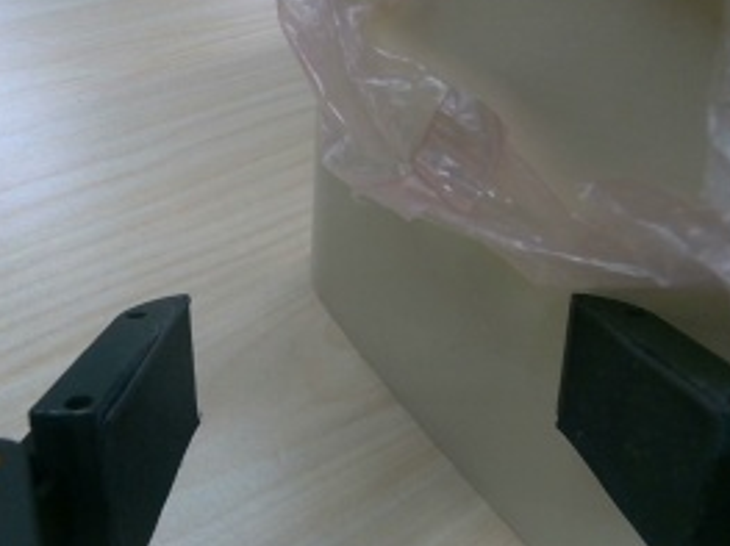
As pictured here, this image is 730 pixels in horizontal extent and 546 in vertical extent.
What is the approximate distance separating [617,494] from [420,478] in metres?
0.09

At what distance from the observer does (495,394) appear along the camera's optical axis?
14.3 centimetres

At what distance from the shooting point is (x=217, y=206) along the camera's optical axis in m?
0.22

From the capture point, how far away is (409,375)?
16.9 cm

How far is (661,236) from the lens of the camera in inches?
2.95

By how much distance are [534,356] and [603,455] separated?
2.7 centimetres

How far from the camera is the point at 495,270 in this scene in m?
0.12

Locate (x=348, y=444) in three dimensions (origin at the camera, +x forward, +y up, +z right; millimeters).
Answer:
(169, -49, -5)

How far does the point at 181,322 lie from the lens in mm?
94

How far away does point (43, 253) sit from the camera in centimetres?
19.3

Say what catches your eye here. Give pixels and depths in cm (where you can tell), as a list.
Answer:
- wall [439, 361]: 15.5 cm
- thin clear bag [478, 167]

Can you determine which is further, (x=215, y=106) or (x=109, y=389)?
(x=215, y=106)

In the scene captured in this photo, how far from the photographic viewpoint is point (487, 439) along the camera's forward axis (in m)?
0.15

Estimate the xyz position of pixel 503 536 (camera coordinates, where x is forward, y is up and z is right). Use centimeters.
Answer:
(16.0, -7.0, 3.7)

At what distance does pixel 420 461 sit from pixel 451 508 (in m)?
0.01

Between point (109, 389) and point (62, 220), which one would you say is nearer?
point (109, 389)

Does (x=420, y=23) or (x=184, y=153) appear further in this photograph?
(x=184, y=153)

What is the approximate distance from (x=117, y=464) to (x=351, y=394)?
11.3cm
